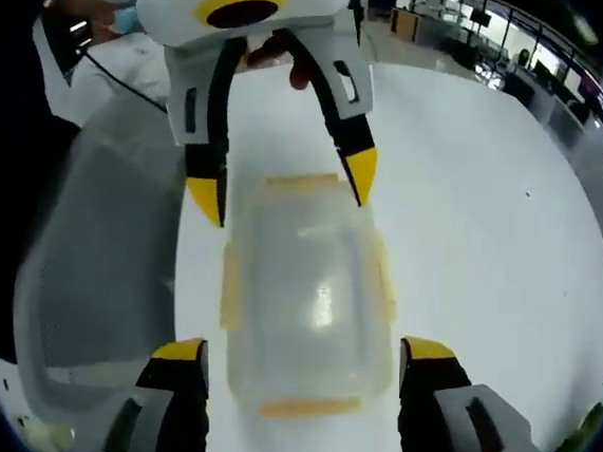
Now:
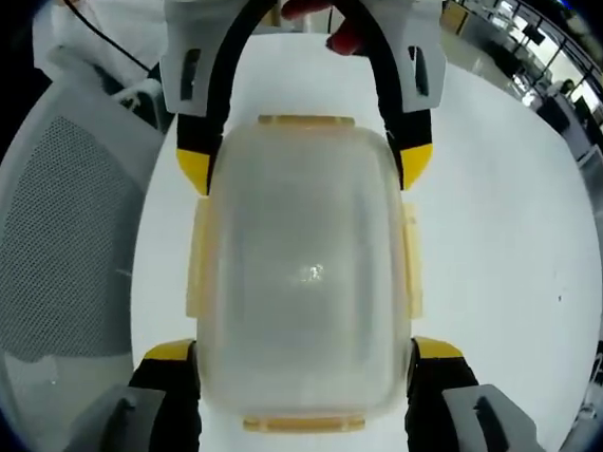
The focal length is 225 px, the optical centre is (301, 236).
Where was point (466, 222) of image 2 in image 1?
[406, 144]
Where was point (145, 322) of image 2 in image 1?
[191, 235]
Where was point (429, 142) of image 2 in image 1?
moved
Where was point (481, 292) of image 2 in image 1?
[433, 180]
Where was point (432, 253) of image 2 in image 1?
[384, 160]
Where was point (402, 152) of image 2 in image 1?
moved
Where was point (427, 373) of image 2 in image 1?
on the gripper
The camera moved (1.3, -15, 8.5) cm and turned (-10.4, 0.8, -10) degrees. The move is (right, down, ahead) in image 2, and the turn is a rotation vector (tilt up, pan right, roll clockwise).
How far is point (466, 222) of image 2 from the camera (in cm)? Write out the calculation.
In image 1: (406, 144)
Lens distortion: too large to triangulate
Depth by eye: about 19.1 cm
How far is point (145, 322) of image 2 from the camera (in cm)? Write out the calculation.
In image 1: (191, 235)
Lens distortion: too large to triangulate
Depth by eye: about 16.0 cm
